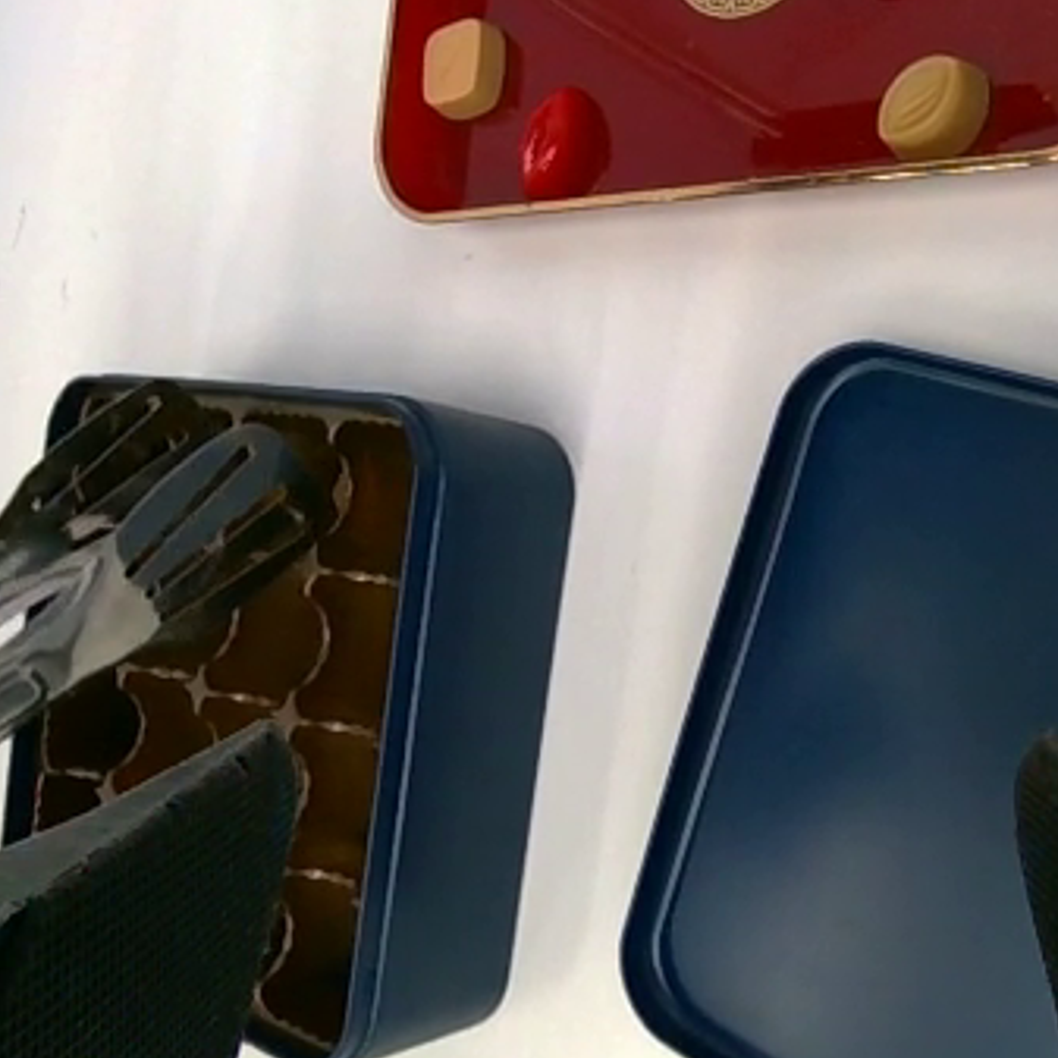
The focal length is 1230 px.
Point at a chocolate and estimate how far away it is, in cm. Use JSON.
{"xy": [930, 102], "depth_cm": 27.8}
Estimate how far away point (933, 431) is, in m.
0.292
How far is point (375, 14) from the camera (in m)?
0.412
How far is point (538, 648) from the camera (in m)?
0.352
